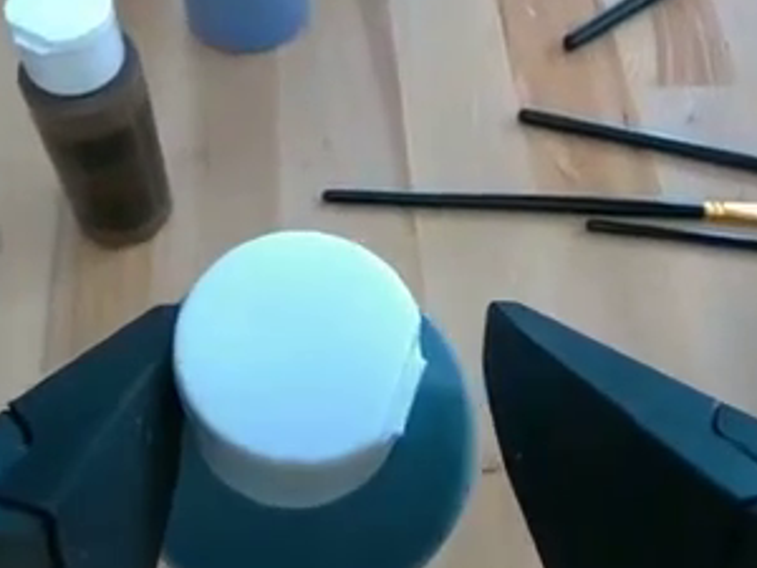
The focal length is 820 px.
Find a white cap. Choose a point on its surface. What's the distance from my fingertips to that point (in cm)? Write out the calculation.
Where the fingertips would meet: at (356, 344), depth ≈ 10.9 cm
White cap: at (299, 364), depth ≈ 8.6 cm
Ahead = object depth - fingertip depth = 8.6 - 10.9 = -2.3 cm
Right of the fingertips ≈ -0.8 cm
Down from the fingertips ≈ -0.2 cm
Total distance = √(ahead² + right² + down²) = √((-2.3)² + (-0.8)² + (-0.2)²) = 2.4 cm
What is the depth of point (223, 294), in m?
0.09
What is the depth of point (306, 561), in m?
0.10
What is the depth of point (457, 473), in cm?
10.5
